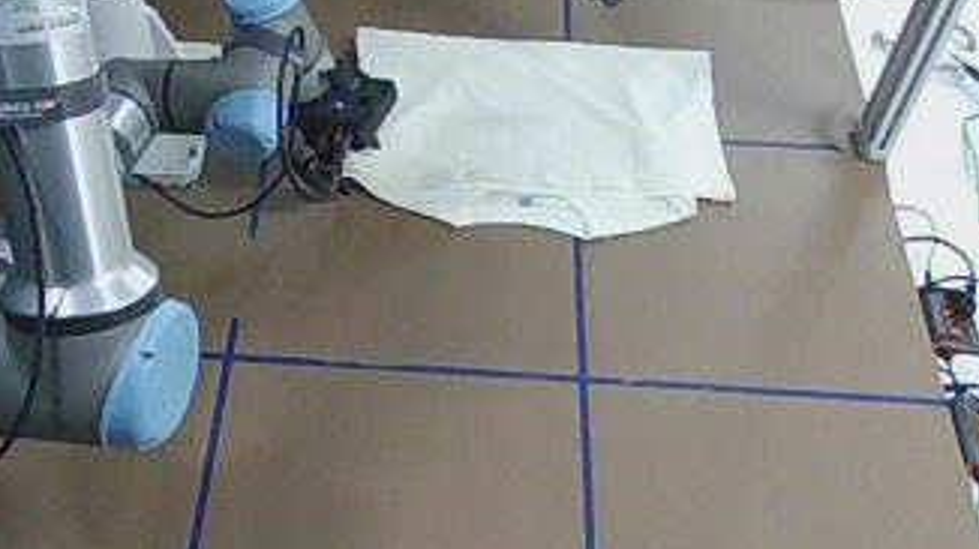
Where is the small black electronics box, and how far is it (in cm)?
(947, 310), 138.0 cm
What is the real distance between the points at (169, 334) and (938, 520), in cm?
81.0
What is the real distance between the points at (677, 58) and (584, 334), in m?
0.503
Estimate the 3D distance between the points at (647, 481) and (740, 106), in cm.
62.4
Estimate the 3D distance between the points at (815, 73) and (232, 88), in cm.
89.2
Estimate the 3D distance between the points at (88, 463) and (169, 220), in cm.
35.2
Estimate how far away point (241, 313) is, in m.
1.289
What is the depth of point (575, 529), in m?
1.126
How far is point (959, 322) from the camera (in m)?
1.377
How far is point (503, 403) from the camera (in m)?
1.214
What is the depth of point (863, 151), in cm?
142.2
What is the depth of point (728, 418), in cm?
121.2
